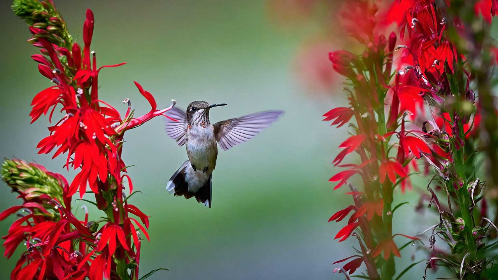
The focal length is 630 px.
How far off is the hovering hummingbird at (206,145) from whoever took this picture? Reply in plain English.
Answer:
The camera sees the hovering hummingbird at (206,145) at a depth of 0.350 m.
